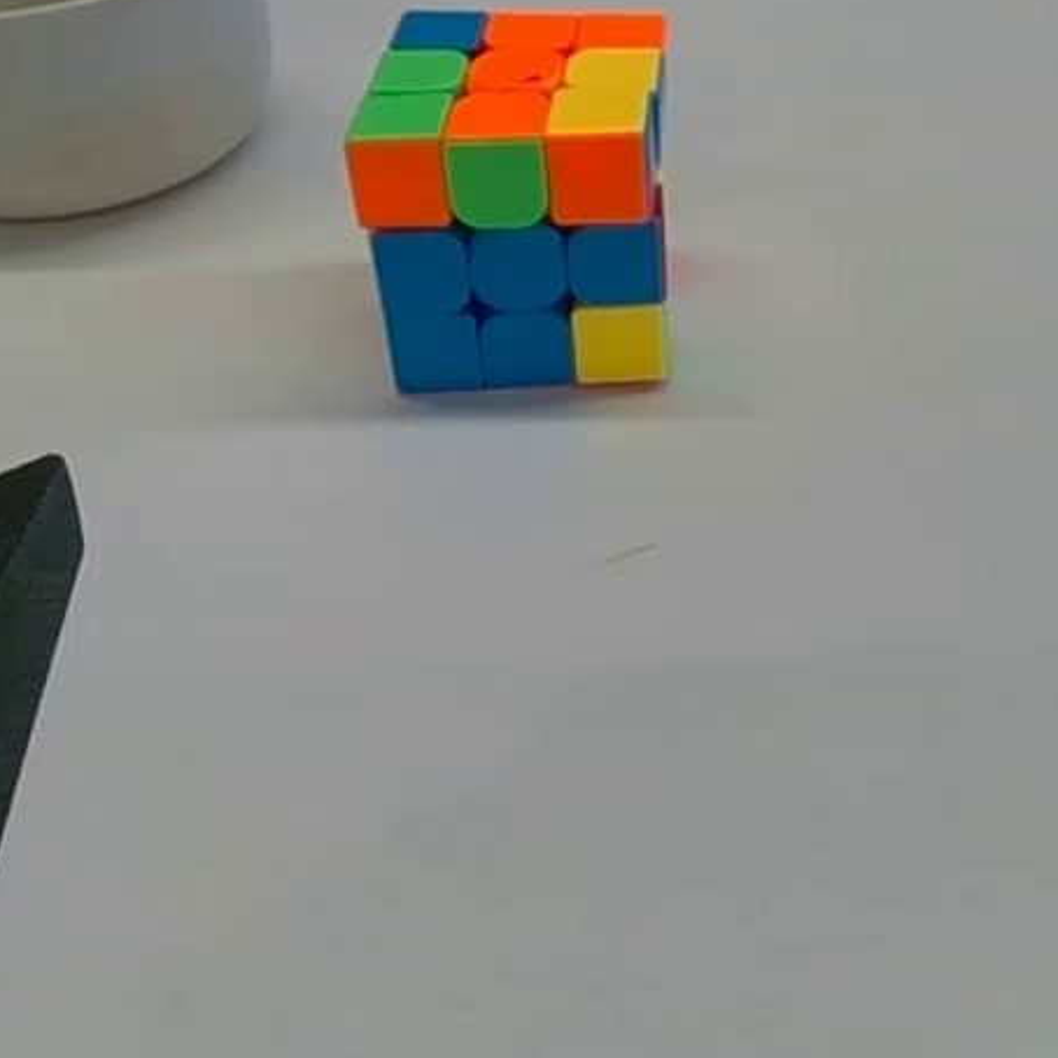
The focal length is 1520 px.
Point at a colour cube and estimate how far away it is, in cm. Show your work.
Position in the image: (506, 196)
Edges: (505, 12), (507, 384)
Size in pixels = sqrt((507 - 505)**2 + (384 - 12)**2) = 372 px
Actual size ~ 7.6 cm
Depth = focal length * actual size / size in pixels = 1520 * 7.6 / 372 = 31.1 cm
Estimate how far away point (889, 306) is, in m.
0.33
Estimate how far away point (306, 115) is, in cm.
41.9
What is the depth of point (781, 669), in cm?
25.2
